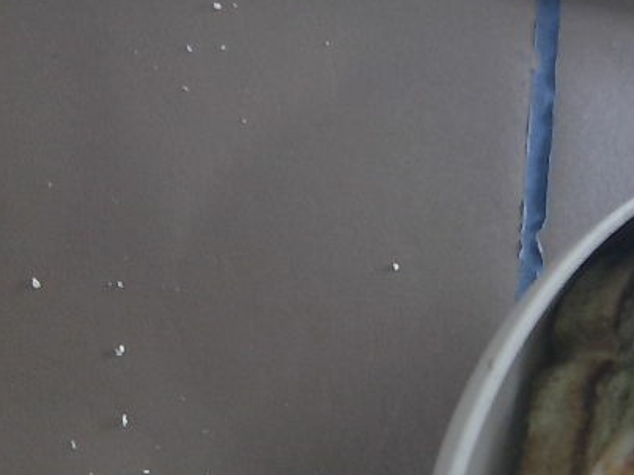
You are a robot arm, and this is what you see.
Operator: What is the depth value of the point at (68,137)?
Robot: That's 20.3 centimeters.
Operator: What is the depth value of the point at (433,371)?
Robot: That's 23.4 centimeters.
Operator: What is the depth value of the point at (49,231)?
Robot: That's 20.2 centimeters.
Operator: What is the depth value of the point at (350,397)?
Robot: That's 22.6 centimeters.
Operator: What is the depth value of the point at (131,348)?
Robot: That's 20.8 centimeters.
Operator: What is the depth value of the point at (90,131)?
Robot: That's 20.5 centimeters.
